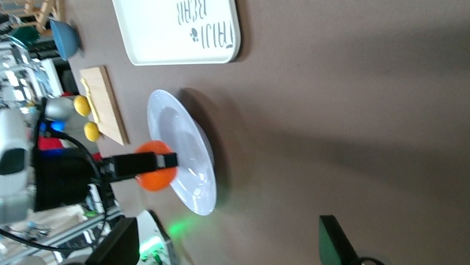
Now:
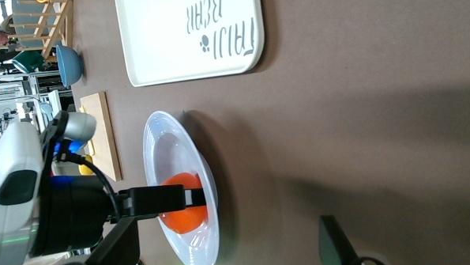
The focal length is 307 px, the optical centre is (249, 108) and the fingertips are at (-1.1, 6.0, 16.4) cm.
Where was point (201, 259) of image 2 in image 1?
[203, 204]
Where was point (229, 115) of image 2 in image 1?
[218, 94]
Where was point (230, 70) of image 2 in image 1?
[216, 60]
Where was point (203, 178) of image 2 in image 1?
[199, 142]
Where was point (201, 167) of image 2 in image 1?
[198, 133]
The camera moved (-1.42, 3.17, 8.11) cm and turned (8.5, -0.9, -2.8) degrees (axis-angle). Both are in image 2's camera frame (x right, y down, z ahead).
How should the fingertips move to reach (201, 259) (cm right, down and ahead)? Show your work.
Same point in image 1: (203, 204)
Lens distortion: small
With the camera's turn undone = (203, 204) rotated by (-8.5, 0.9, 2.8) degrees = (199, 254)
Disparity in y = 254 - 259 = -5 px, too small to triangulate
Depth by eye: about 38.7 cm
Right of the camera: about -6.2 cm
Down from the camera: about 19.1 cm
From the fingertips = (right, down, depth) - fingertips = (-6.2, 19.1, 38.7) - (-1.1, 6.0, 16.4) = (-5.1, 13.1, 22.3) cm
If I closed now, would that point be between the fingertips? no
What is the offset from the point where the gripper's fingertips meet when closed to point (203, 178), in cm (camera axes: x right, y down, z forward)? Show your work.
Same point in image 1: (199, 142)
Lens distortion: small
With the camera's turn undone = (199, 142) rotated by (-8.5, 0.9, 2.8) degrees = (200, 187)
Disparity in y = 187 - 178 = 9 px, too small to triangulate
Depth by eye: about 34.0 cm
Right of the camera = (x - centre x) * depth / focal length = (203 - 249) * 34.0 / 307 = -5.1 cm
Down from the camera = (y - centre y) * depth / focal length = (178 - 108) * 34.0 / 307 = 7.8 cm
From the fingertips = (right, down, depth) - fingertips = (-5.1, 7.8, 34.0) - (-1.1, 6.0, 16.4) = (-4.0, 1.8, 17.6) cm
If I closed now, would that point be between the fingertips? no
